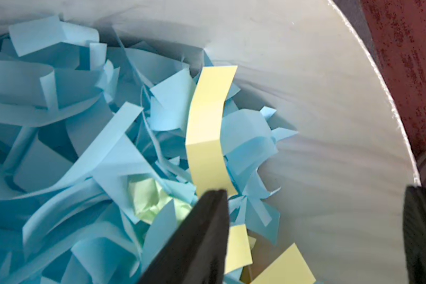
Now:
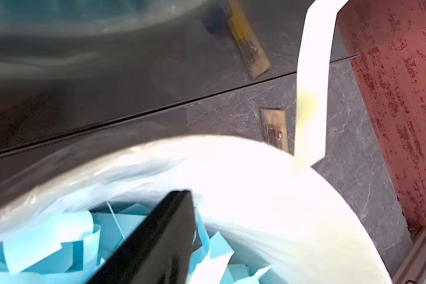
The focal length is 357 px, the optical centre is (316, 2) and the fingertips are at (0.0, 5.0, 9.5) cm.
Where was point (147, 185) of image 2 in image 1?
[152, 4]
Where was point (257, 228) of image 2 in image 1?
[262, 72]
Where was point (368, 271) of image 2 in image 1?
[373, 100]
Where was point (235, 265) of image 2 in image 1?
[241, 102]
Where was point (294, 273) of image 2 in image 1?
[298, 113]
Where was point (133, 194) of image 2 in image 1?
[140, 24]
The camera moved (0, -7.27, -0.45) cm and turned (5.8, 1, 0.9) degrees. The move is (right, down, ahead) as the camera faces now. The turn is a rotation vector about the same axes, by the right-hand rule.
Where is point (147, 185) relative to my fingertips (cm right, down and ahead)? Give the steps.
Same point in image 1: (152, 4)
Lens distortion: small, but non-square pixels can throw off triangulation
Depth ≈ 20.0 cm
Right of the camera ≈ -9.5 cm
Down from the camera ≈ 9.6 cm
From the fingertips = (right, down, depth) - fingertips = (-9.5, 9.6, 20.0) - (0.0, 5.0, 9.5) = (-9.5, 4.6, 10.5) cm
Between the fingers? no
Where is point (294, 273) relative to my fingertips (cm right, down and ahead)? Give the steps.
Same point in image 1: (298, 113)
Lens distortion: small, but non-square pixels can throw off triangulation
Depth ≈ 23.5 cm
Right of the camera ≈ -1.5 cm
Down from the camera ≈ 16.7 cm
From the fingertips = (right, down, depth) - fingertips = (-1.5, 16.7, 23.5) - (0.0, 5.0, 9.5) = (-1.5, 11.7, 14.0) cm
Between the fingers? no
